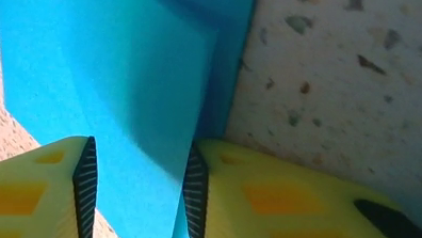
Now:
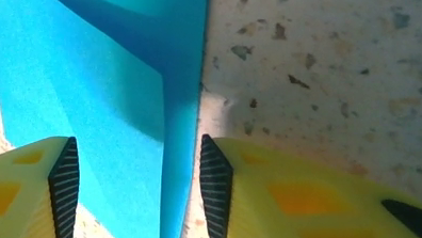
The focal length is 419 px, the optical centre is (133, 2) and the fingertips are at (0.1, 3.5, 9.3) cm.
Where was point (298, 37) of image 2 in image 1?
[381, 9]
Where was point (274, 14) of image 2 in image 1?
out of view
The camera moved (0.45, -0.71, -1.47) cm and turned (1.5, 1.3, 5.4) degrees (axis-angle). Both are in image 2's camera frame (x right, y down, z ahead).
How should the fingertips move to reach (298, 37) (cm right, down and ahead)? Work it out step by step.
In image 1: (381, 9)
Lens distortion: small
Without the rotation = (381, 9) rotated by (-1.5, -1.3, -5.4) degrees = (368, -3)
Disparity in x = 368 − 298 = 70 px
Pixels from centre = 368 − 133 = 235 px
Depth = (focal length × move right − pixels from centre × move ahead) ÷ disparity = (419 × 0.45 − 235 × (-1.47)) ÷ 70 = (188.55 − (-345.45)) ÷ 70 = 534 ÷ 70 = 7.6 cm
Right of the camera = (x − centre x) × depth ÷ focal length = (298 − 133) × 7.6 ÷ 419 = 3.0 cm
Down from the camera = (y − centre y) × depth ÷ focal length = (37 − 2) × 7.6 ÷ 419 = 0.6 cm
Offset = (right, down, depth) − fingertips = (3.0, 0.6, 7.6) − (0.1, 3.5, 9.3) = (2.9, -2.9, -1.7) cm
If I closed now, would that point be between the fingertips? no
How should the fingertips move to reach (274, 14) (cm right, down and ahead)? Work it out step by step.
In image 1: out of view, so can't triangulate
Estimated depth ≈ 7.6 cm
Right of the camera = (x − centre x) × depth ÷ focal length = (274 − 133) × 7.6 ÷ 419 = 2.6 cm
Down from the camera = (y − centre y) × depth ÷ focal length = (14 − 2) × 7.6 ÷ 419 = 0.2 cm
Offset = (right, down, depth) − fingertips = (2.6, 0.2, 7.6) − (0.1, 3.5, 9.3) = (2.5, -3.3, -1.7) cm
If I closed now, would that point be between the fingertips? no
